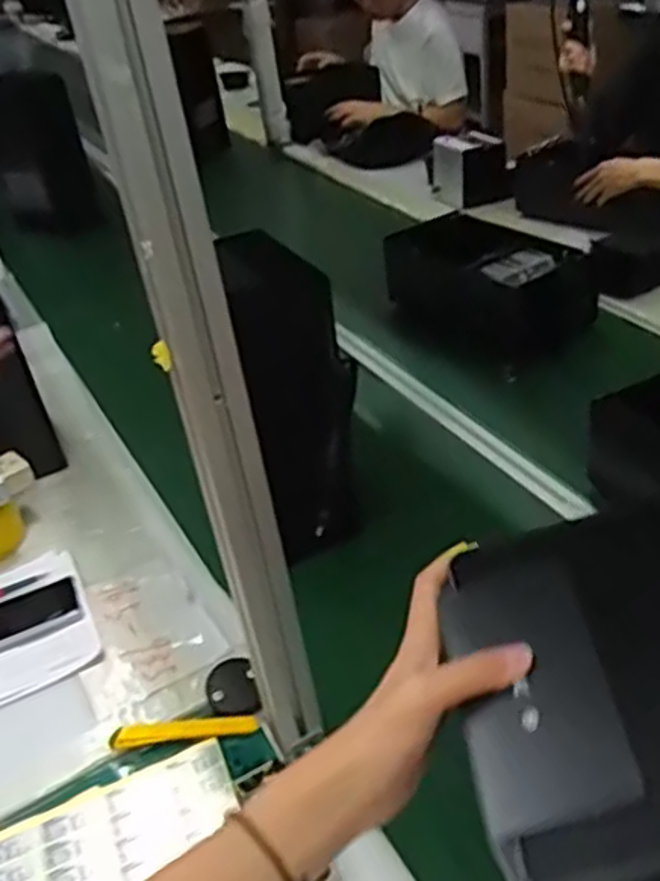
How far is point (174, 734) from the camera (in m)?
0.846
